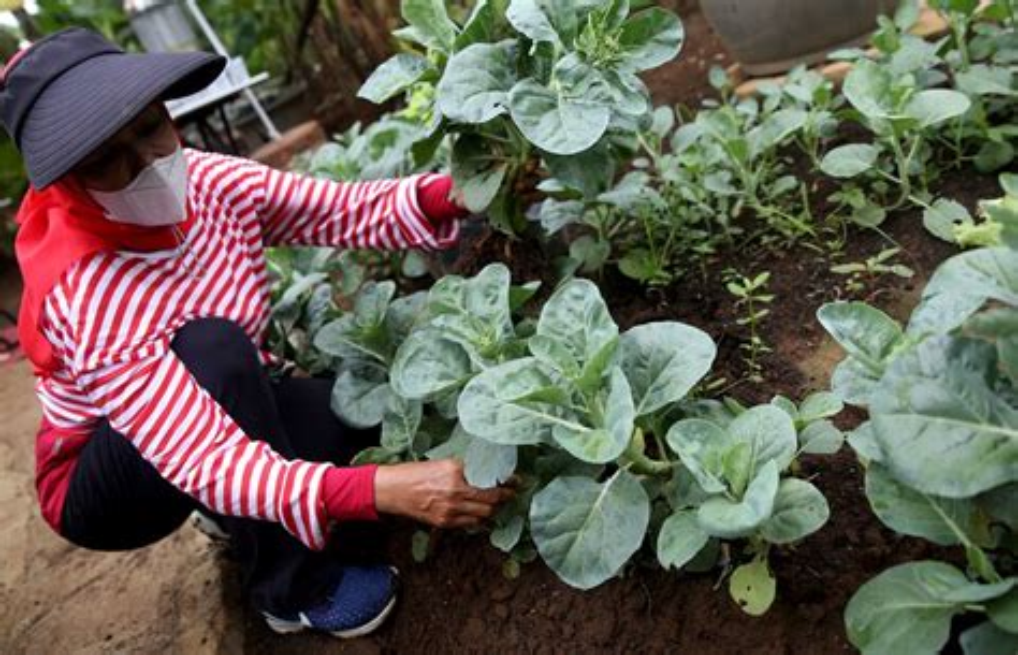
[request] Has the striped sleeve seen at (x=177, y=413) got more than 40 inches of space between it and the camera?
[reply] yep
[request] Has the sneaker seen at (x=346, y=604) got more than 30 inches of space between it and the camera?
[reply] yep
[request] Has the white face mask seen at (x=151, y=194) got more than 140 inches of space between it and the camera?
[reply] nope
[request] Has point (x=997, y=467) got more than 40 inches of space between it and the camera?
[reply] yep
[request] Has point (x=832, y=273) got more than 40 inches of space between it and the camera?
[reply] yep
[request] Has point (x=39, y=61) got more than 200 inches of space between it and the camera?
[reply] nope
